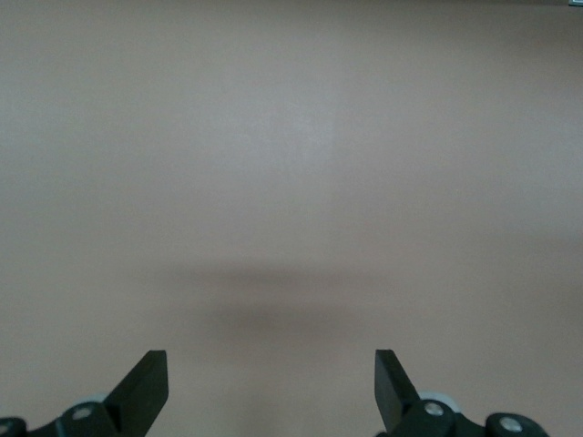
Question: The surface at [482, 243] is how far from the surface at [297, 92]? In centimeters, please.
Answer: 41.6 cm

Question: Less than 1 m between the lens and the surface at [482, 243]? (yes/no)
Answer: yes

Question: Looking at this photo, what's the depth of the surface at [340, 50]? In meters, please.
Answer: 0.582 m

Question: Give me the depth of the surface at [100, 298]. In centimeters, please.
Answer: 60.5 cm

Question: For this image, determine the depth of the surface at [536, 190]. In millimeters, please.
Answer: 614 mm

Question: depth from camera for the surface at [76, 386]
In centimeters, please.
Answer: 61.4 cm

